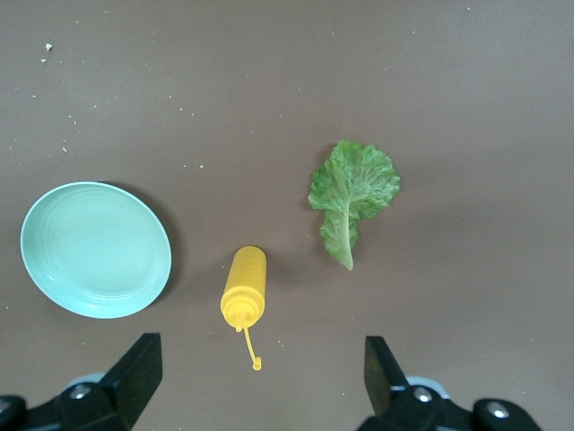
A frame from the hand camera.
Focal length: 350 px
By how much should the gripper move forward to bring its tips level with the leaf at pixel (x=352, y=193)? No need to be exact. ~31 cm.
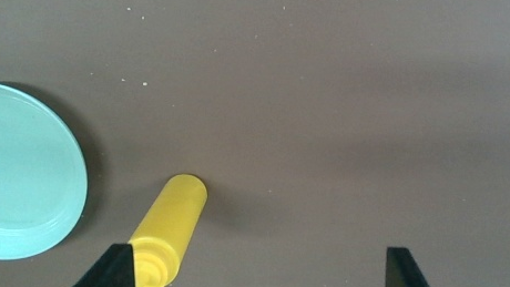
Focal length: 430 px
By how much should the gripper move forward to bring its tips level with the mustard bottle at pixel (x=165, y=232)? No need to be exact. ~19 cm.
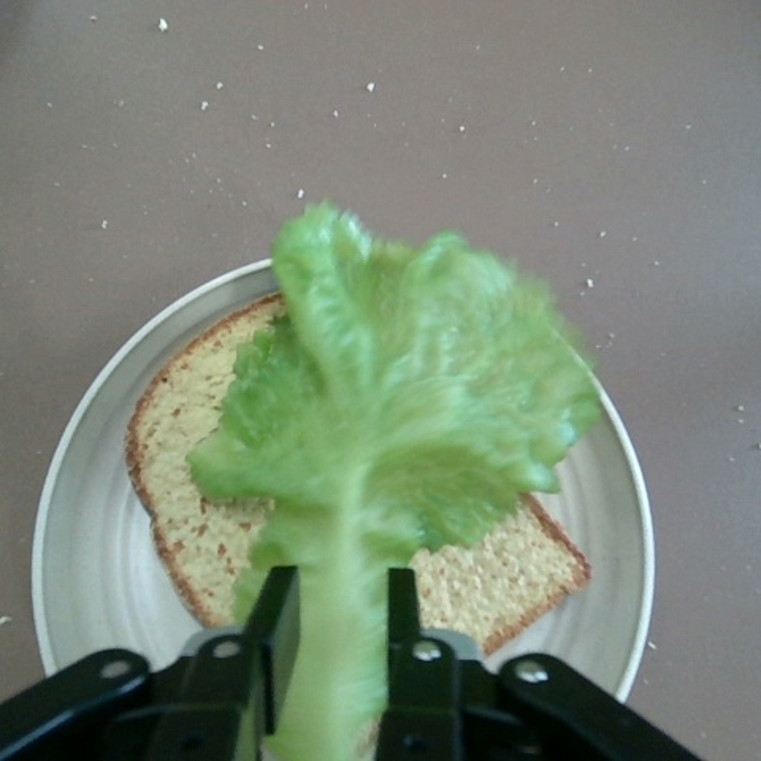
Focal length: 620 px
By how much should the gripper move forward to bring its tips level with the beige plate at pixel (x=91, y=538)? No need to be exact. ~3 cm.
